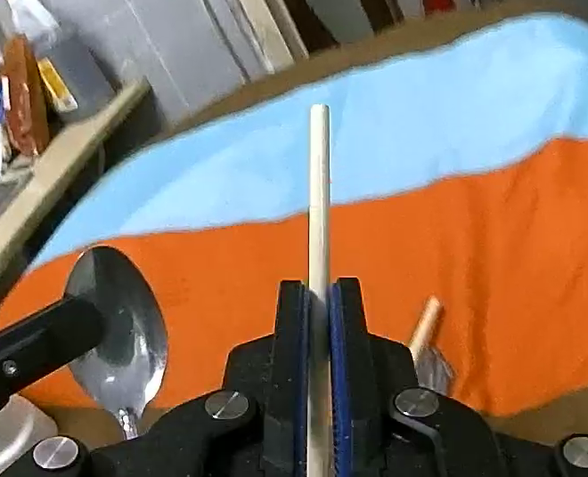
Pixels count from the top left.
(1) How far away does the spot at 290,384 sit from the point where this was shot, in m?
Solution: Around 0.090 m
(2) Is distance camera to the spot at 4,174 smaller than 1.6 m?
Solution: Yes
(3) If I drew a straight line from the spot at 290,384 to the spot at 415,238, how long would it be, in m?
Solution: Around 0.222 m
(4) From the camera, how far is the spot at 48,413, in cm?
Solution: Around 32.6 cm
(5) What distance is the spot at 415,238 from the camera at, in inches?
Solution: Around 11.8 in
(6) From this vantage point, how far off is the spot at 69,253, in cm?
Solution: Around 45.2 cm
